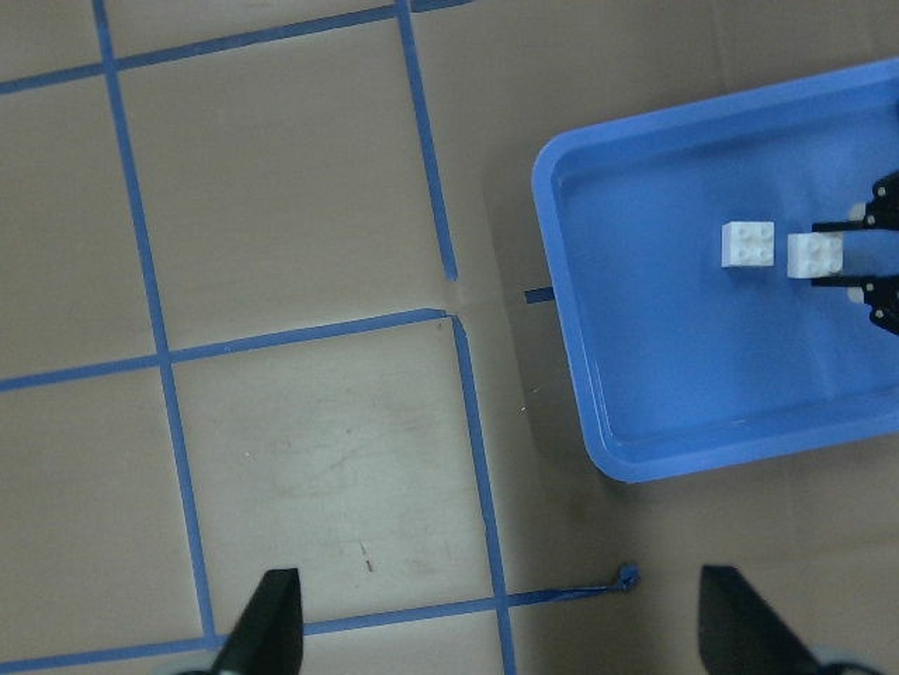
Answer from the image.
With depth held fixed, what translation aligns the gripper with the block @ <747, 239>, in cm? Just the number. Use signs: + is right and down.
[21.3, -9.8]
how far away is the block @ <747, 239> from the camera in this shot
Report lengths in cm. Just the number.
49.8
how far do I still have to push forward to be even with the blue tray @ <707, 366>
Report lengths in cm. Just the number.
36.1
What's the left-right separation from the fingertips to the blue tray, in cm? Just the number. Positive means right.
19.1
